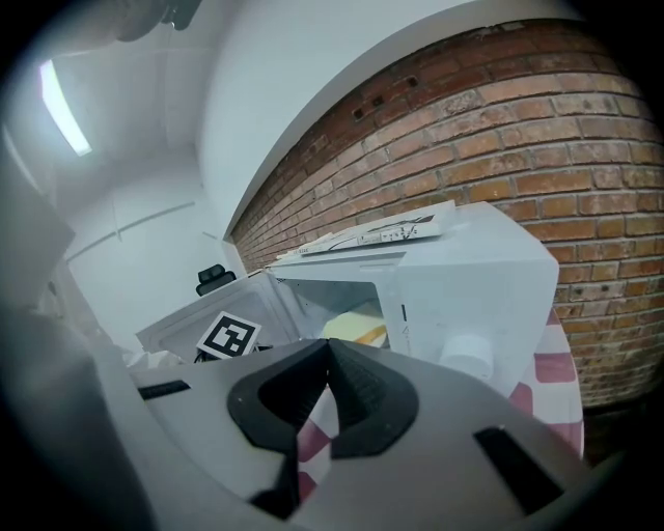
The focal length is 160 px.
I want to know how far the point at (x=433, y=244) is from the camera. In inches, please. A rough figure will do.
4 in

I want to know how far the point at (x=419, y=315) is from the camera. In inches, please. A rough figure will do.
4 in

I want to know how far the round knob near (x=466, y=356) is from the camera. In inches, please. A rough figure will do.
3 in

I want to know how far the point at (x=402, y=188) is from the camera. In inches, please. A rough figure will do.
16 in

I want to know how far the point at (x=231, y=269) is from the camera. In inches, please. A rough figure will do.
84 in

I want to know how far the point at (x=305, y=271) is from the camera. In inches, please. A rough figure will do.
10 in

